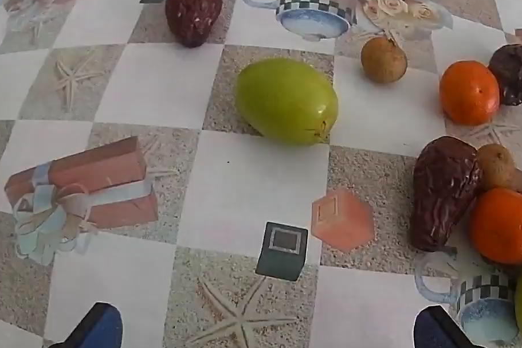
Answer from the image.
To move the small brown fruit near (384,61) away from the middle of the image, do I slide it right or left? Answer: right
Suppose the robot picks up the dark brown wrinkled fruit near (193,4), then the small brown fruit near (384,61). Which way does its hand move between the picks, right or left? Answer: right
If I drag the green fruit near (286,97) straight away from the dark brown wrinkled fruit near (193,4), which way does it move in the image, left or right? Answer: right
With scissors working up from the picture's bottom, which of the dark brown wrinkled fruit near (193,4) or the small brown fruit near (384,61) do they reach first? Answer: the small brown fruit
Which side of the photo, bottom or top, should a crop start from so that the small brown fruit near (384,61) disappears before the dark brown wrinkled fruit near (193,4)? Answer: bottom
